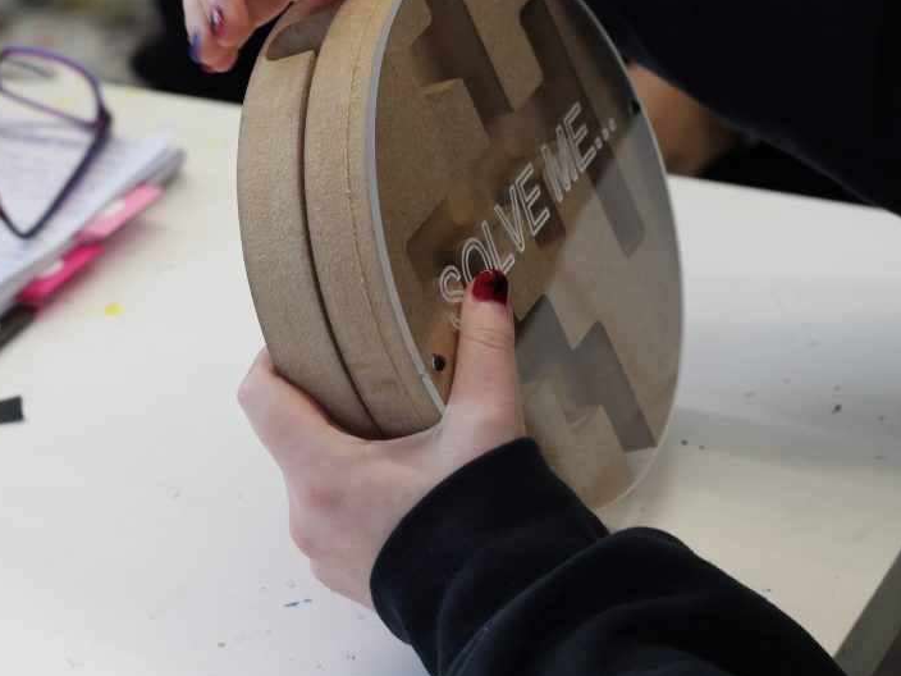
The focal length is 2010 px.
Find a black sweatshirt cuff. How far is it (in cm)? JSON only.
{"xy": [470, 534], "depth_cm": 67.4}
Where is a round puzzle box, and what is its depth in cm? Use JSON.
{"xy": [453, 199], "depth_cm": 70.5}
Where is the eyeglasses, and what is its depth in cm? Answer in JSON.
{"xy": [3, 74], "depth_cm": 104.9}
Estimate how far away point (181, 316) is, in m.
0.878
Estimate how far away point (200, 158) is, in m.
1.003
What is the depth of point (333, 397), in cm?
68.9
